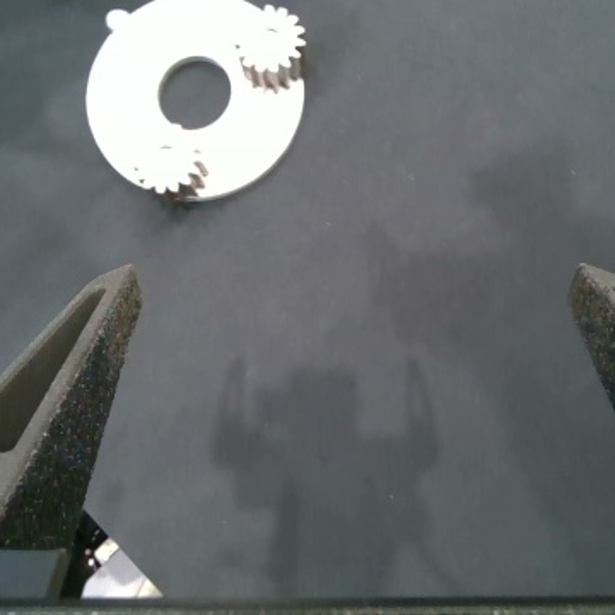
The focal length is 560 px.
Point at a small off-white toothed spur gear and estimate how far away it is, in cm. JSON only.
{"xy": [270, 41], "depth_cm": 33.5}
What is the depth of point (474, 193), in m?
0.341
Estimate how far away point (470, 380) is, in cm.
33.0
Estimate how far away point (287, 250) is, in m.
0.345
